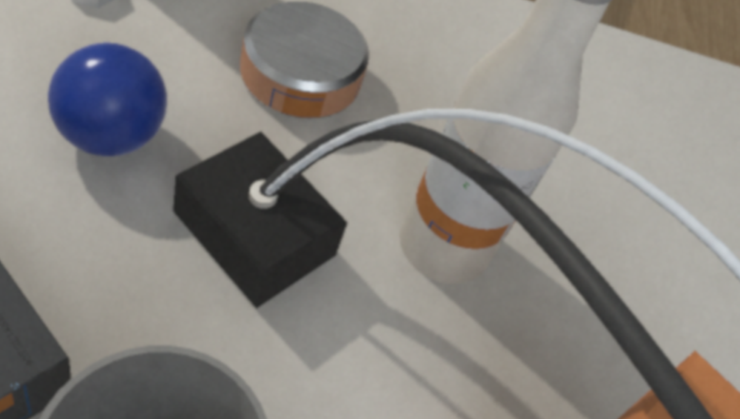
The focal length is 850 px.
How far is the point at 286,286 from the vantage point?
1.602 feet

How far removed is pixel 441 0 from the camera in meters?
0.675

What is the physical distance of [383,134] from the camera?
1.388 ft

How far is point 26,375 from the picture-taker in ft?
1.294

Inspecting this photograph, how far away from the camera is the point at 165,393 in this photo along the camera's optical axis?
1.239 feet

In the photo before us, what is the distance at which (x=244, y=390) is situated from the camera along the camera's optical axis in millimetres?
353

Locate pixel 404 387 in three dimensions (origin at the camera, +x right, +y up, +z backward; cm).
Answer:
(1.9, -9.7, -47.5)

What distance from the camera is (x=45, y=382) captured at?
0.405 meters

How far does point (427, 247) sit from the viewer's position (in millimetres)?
501
